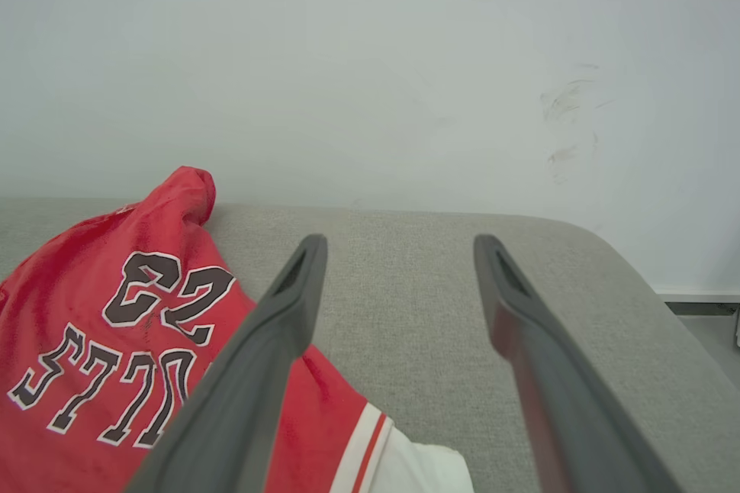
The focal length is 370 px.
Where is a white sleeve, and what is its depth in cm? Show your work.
Position in the image: (422, 470)
Opposite edges: (378, 465), (466, 465)
Size in pixels = 466 − 378 = 88 px
Physical size ≈ 5.1 cm
Distance from the camera = focal length × physical size / size in pixels = 370 × 5.1 / 88 = 21.4 cm
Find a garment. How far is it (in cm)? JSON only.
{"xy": [56, 375], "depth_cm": 22.9}
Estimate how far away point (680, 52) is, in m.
0.552
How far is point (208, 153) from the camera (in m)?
0.616
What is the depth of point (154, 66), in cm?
54.5
